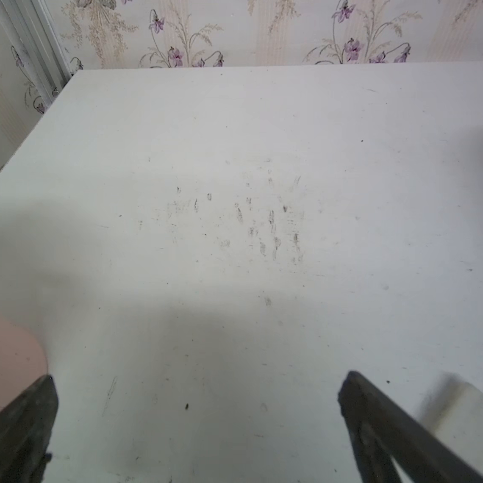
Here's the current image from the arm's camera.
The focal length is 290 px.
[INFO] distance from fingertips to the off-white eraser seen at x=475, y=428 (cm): 14.8
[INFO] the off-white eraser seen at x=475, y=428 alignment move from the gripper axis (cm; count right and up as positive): 13.4, -5.8
